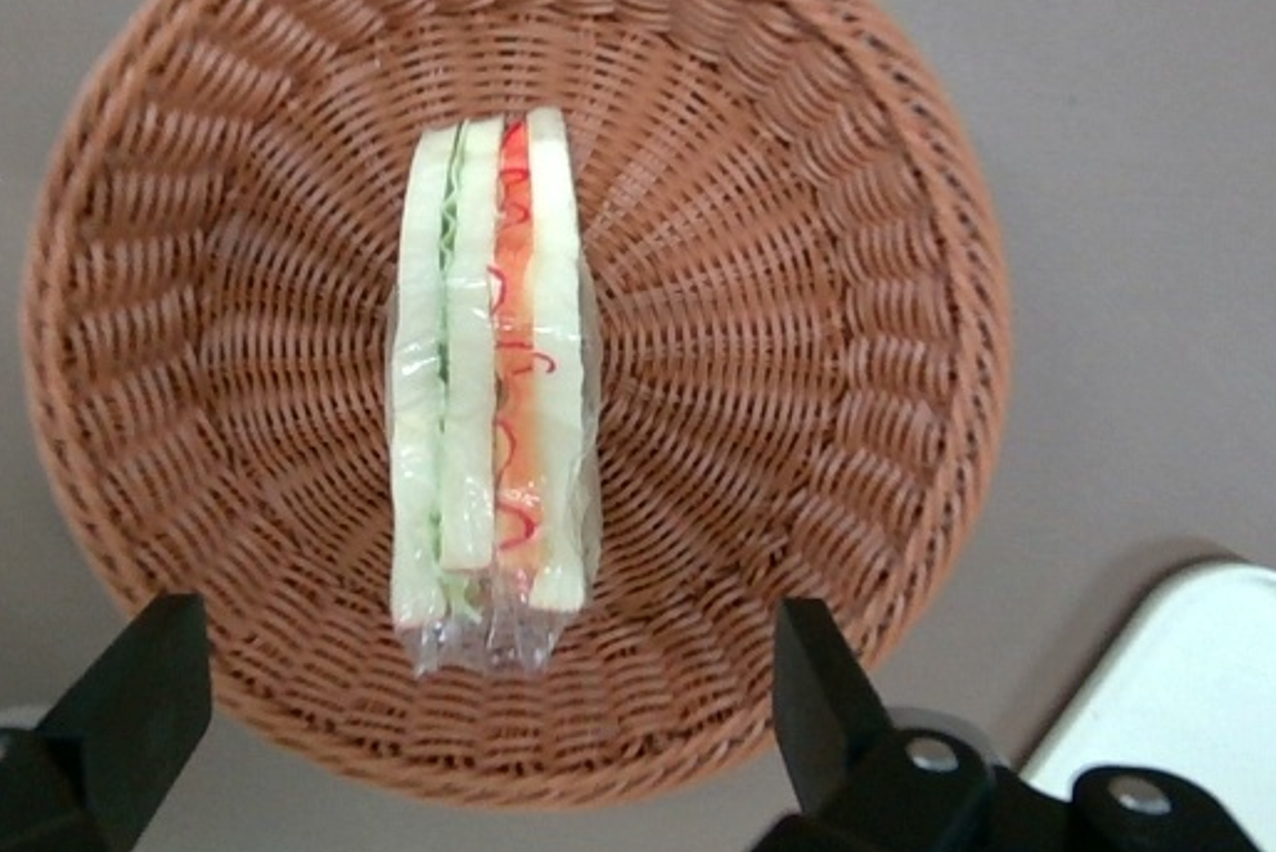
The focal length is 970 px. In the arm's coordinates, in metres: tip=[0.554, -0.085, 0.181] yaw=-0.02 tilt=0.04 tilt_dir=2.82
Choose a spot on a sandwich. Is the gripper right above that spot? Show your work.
Sandwich: pixel (490, 403)
Where the gripper would land: (530, 471)
Gap right in the picture: about -0.009 m
Gap up in the picture: about 0.016 m
Picture right, in the arm's axes = (cos(yaw), sin(yaw)) = (cos(-0.02), sin(-0.02)) = (1.000, -0.020)
Picture up, in the arm's axes = (-sin(yaw), cos(yaw)) = (0.020, 1.000)
Move = gap right * picture right + gap up * picture up = -0.009 * (1.000, -0.020) + 0.016 * (0.020, 1.000) = (-0.009, 0.016) m
Goal = tip + move = (0.554, -0.085) + (-0.009, 0.016) = (0.545, -0.069) m
Length of the move = sqrt((-0.009)^2 + 0.016^2) = 0.018 m
Lined up (within 0.02 m)? 0.018 < 0.02, so yes
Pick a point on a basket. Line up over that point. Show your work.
Basket: pixel (266, 192)
Where the gripper would land: (530, 471)
Gap right in the picture: about -0.093 m
Gap up in the picture: about 0.065 m
Picture right, in the arm's axes = (cos(yaw), sin(yaw)) = (cos(-0.02), sin(-0.02)) = (1.000, -0.020)
Picture up, in the arm's axes = (-sin(yaw), cos(yaw)) = (0.020, 1.000)
Move = gap right * picture right + gap up * picture up = -0.093 * (1.000, -0.020) + 0.065 * (0.020, 1.000) = (-0.092, 0.067) m
Goal = tip + move = (0.554, -0.085) + (-0.092, 0.067) = (0.462, -0.018) m
Length of the move = sqrt((-0.092)^2 + 0.067^2) = 0.114 m
Lined up to begin with (within 0.02 m)? 0.114 >= 0.02, so no
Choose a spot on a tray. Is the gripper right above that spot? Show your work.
Tray: pixel (1235, 689)
Where the gripper would land: (530, 471)
Gap right in the picture: about 0.250 m
Gap up in the picture: about -0.120 m
Picture right, in the arm's axes = (cos(yaw), sin(yaw)) = (cos(-0.02), sin(-0.02)) = (1.000, -0.020)
Picture up, in the arm's axes = (-sin(yaw), cos(yaw)) = (0.020, 1.000)
Move = gap right * picture right + gap up * picture up = 0.250 * (1.000, -0.020) + (-0.120) * (0.020, 1.000) = (0.248, -0.125) m
Goal = tip + move = (0.554, -0.085) + (0.248, -0.125) = (0.802, -0.210) m
Length of the move = sqrt(0.248^2 + (-0.125)^2) = 0.278 m
Lined up (within 0.02 m)? 0.278 >= 0.02, so no
